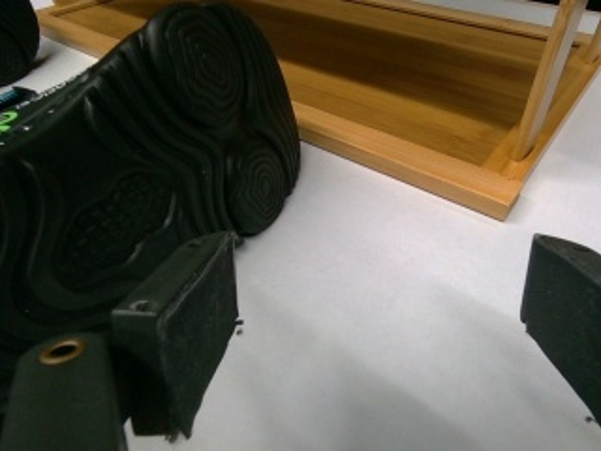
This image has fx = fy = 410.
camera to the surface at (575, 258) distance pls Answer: Roughly 7.9 cm.
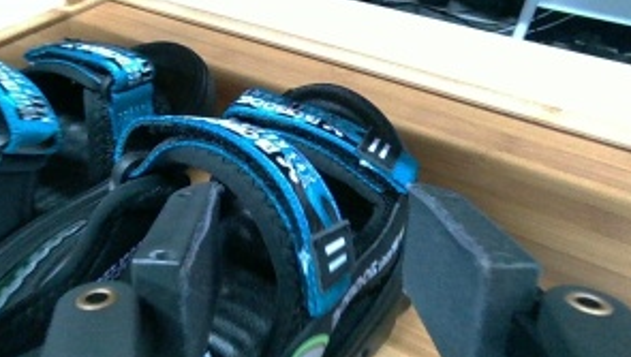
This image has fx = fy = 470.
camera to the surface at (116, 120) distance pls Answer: Roughly 17.0 cm.
